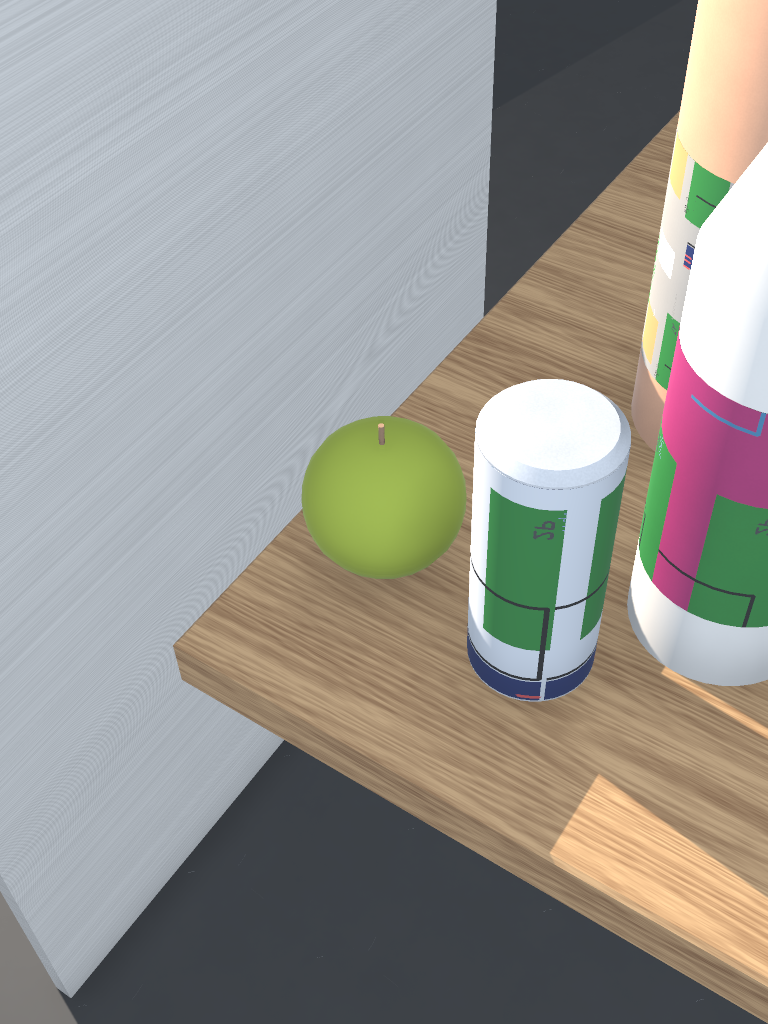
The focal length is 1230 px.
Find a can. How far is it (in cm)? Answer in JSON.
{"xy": [543, 534], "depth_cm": 42.1}
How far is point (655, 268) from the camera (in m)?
0.549
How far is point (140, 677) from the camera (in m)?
1.082
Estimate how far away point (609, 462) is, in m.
0.408
